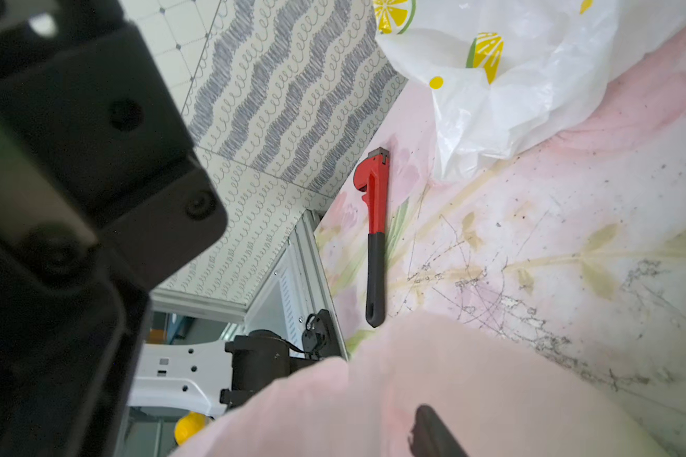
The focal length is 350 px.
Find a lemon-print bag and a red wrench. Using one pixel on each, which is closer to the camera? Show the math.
Lemon-print bag: at (505, 31), depth: about 30.3 cm
Red wrench: at (375, 226), depth: about 45.1 cm
Depths: 30.3 < 45.1
Closer to the camera: lemon-print bag
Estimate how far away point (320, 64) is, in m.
0.507
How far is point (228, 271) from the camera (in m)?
0.727
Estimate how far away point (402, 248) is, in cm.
41.7
